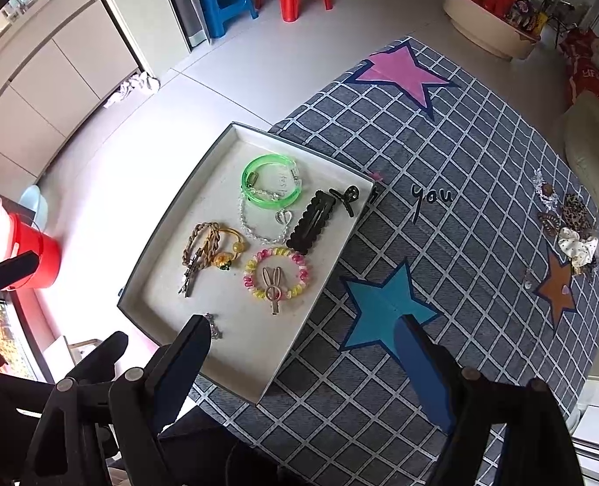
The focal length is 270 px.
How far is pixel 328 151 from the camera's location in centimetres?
35.1

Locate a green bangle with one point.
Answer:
[270, 181]

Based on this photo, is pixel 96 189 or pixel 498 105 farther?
pixel 96 189

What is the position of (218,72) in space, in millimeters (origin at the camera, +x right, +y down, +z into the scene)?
(-411, -872, 1130)

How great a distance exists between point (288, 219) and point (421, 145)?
231mm

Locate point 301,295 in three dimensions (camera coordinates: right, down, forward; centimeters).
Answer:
(0.2, 5.9, 30.2)

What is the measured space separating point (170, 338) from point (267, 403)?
13.9cm

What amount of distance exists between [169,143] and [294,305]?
1.054 m

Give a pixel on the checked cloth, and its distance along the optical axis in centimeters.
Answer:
(462,256), 31.2 centimeters

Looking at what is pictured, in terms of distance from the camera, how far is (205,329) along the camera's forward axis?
4.05 inches

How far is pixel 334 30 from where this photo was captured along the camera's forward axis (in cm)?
120.6

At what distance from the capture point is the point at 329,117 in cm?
37.0

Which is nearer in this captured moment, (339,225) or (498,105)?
(339,225)

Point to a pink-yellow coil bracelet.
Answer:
(277, 280)

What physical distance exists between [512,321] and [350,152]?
1.111ft

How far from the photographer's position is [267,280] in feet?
1.004

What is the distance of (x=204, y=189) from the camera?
342mm

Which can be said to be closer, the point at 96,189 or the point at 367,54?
the point at 96,189

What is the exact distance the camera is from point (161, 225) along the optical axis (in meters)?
0.303

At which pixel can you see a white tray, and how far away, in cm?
[168,251], 32.0 cm

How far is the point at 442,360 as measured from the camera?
0.256 feet

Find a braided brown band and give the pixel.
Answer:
[209,244]
